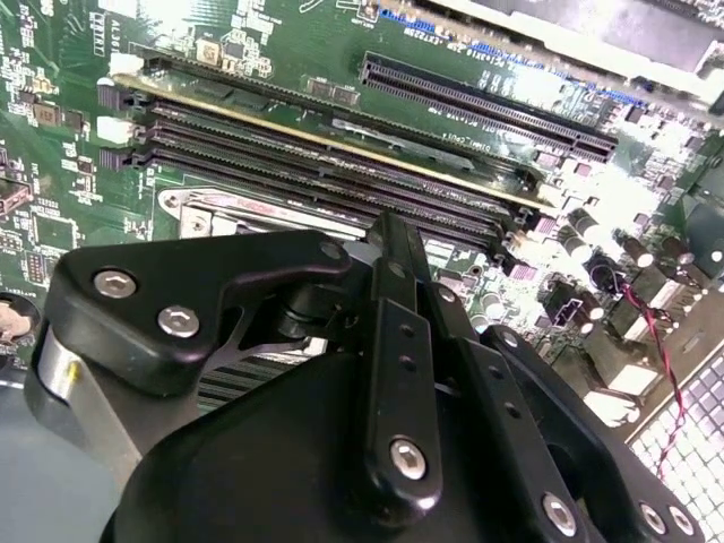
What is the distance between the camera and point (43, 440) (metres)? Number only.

0.204

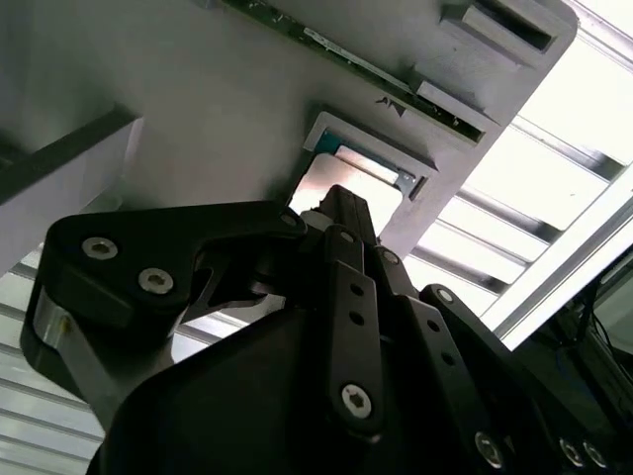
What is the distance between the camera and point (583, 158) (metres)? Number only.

0.180

